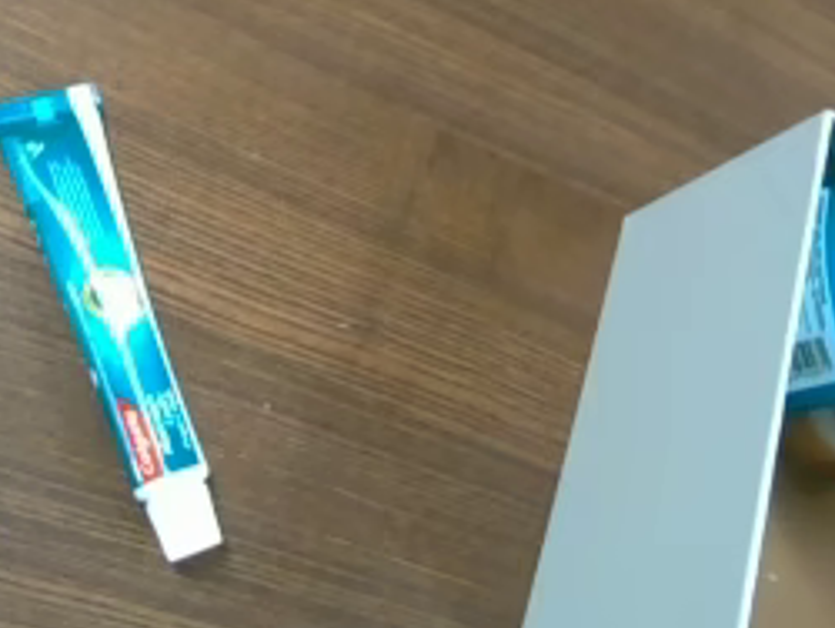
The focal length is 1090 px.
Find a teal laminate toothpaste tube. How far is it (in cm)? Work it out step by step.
Position in the image: (45, 125)
Edges: (38, 94), (173, 559)
Span in the image = √((173 − 38)² + (559 − 94)²) = 484 px
Real span ≈ 14.1 cm
Depth = focal length × real span ÷ span in the image = 1090 × 14.1 ÷ 484 = 31.8 cm
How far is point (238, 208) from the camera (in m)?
0.35
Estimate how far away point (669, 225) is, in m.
0.37
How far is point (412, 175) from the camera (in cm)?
37.7
